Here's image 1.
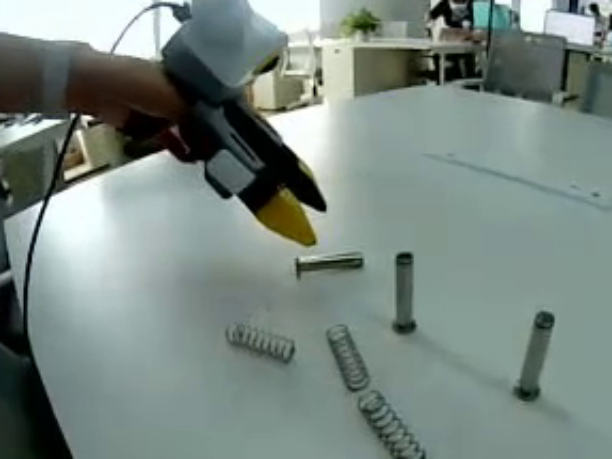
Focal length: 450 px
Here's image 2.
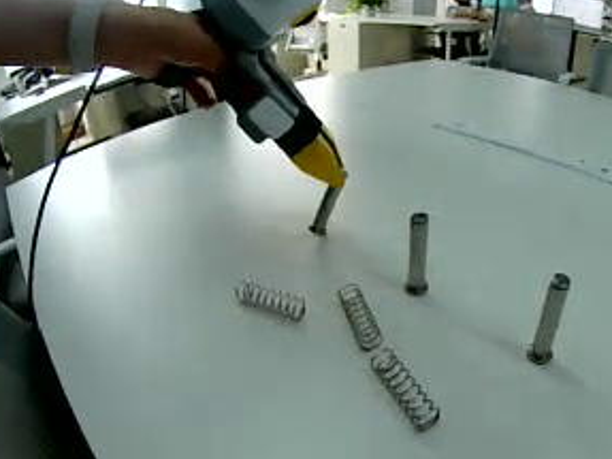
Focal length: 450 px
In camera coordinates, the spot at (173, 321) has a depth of 30.9 centimetres.
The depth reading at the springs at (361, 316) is 27.8 centimetres.
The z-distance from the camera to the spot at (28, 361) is 30.3 centimetres.
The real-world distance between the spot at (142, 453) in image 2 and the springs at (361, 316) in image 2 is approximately 15.6 centimetres.
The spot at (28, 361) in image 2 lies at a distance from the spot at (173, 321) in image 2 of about 13.6 centimetres.
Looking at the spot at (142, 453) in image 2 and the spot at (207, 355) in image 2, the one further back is the spot at (207, 355) in image 2.
